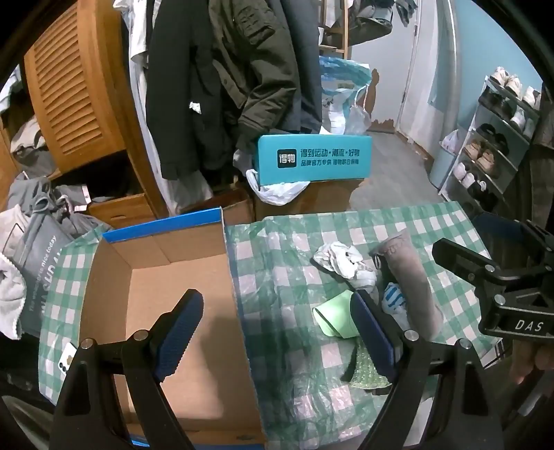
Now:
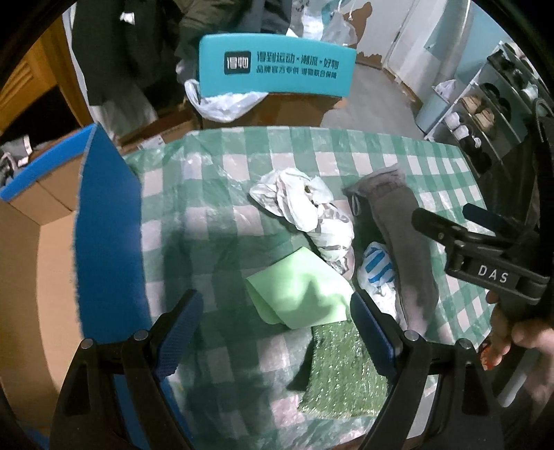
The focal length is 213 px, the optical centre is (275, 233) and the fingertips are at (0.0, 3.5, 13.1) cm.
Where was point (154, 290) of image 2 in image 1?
[252, 317]
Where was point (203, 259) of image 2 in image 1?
[287, 297]
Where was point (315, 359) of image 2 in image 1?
[358, 360]
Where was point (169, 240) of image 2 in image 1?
[263, 286]
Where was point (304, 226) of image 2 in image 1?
[347, 275]
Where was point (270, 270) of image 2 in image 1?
[328, 303]
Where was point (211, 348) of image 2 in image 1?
[293, 350]
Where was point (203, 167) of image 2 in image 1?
[280, 241]
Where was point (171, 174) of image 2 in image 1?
[259, 245]
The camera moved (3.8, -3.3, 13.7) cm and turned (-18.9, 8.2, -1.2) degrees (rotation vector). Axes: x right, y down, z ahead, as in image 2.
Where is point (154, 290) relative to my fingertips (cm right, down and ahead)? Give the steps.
Same point in image 1: (252, 317)
Lens distortion: too large to triangulate
Depth ≈ 18.1 cm
Right of the camera ≈ -12.0 cm
Down from the camera ≈ 5.7 cm
From the fingertips = (right, down, depth) - fingertips = (-12.0, 5.7, 18.1) - (0.0, 3.5, 13.1) = (-12.0, 2.2, 5.0) cm
Between the fingers? no
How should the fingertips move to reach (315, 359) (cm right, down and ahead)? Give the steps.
Same point in image 1: (358, 360)
Lens distortion: too large to triangulate
Depth ≈ 16.8 cm
Right of the camera ≈ 3.7 cm
Down from the camera ≈ 11.6 cm
From the fingertips = (right, down, depth) - fingertips = (3.7, 11.6, 16.8) - (0.0, 3.5, 13.1) = (3.7, 8.1, 3.7) cm
Between the fingers? no
